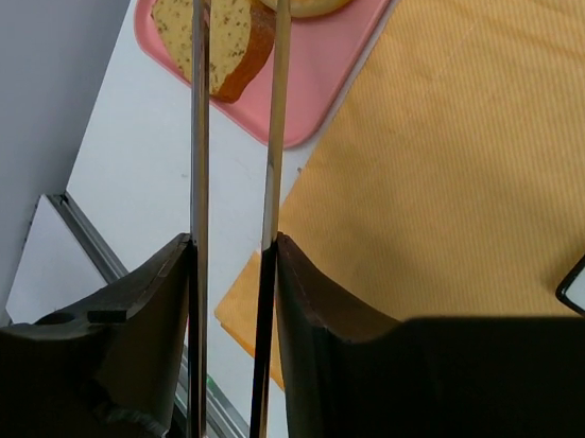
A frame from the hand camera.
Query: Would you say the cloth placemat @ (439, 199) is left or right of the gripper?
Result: Right.
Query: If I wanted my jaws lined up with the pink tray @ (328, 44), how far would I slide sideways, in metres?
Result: 0.057 m right.
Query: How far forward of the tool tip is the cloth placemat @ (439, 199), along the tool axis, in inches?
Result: Approximately 2.9 in.
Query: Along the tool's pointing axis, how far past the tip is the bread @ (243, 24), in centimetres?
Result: Approximately 19.9 cm.
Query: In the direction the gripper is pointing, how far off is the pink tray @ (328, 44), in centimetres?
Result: Approximately 17.7 cm.
